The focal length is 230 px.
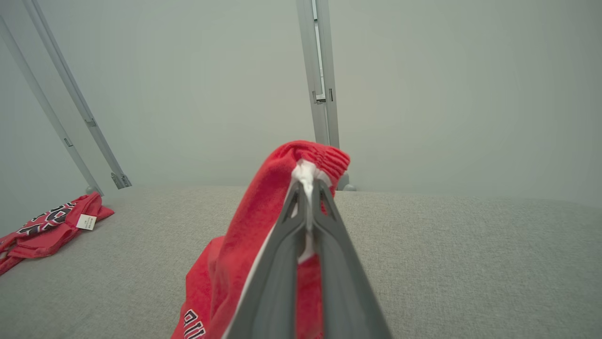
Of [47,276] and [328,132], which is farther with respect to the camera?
[328,132]

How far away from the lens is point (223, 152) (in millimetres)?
841

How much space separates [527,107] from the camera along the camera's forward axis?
51.7 cm

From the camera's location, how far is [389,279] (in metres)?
0.251

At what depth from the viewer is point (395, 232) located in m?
0.314

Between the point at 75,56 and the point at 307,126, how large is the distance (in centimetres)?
94.4

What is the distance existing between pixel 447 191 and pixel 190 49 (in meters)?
0.871

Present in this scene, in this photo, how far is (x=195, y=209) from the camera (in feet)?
1.457

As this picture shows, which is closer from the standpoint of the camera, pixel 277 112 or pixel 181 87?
pixel 277 112

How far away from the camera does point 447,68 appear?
535mm

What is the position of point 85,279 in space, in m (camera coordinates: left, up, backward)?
(0.306, -0.158, -0.317)

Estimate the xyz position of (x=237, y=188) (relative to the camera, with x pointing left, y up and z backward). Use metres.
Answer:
(0.137, -0.042, -0.508)

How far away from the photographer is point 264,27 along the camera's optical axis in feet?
1.980

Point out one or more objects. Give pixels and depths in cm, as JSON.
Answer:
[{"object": "red garment", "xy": [52, 226], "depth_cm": 41.5}]

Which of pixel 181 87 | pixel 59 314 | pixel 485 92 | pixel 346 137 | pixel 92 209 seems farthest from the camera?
pixel 181 87

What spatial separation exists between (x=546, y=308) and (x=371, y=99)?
0.527 metres

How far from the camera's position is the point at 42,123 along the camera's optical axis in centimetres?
81.1

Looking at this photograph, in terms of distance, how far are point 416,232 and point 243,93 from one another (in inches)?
23.91
